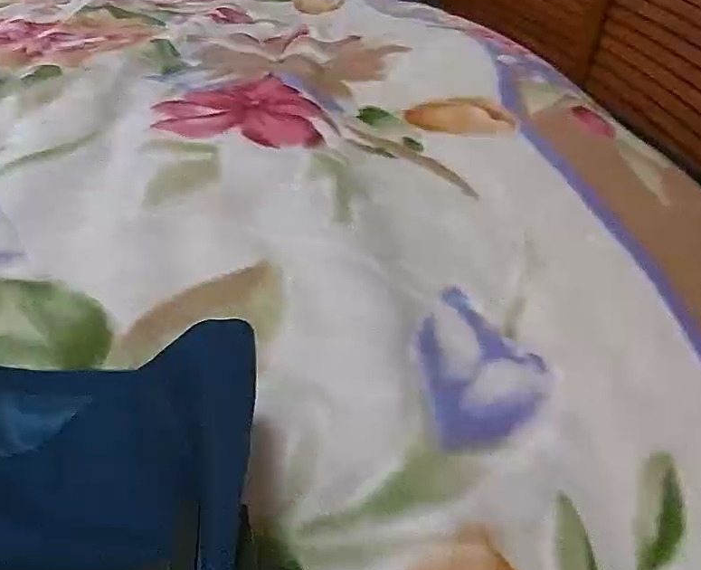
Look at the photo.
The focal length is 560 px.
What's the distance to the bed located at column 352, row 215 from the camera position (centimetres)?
The depth is 26.1 centimetres.
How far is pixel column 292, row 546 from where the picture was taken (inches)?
It's 5.2 inches away.
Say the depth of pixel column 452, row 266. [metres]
Pixel column 452, row 266 sits about 0.249 metres away.
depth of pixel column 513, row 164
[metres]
Approximately 0.323 metres.
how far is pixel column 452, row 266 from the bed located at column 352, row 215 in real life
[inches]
2.0 inches or so.
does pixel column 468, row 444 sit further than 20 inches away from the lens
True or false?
false
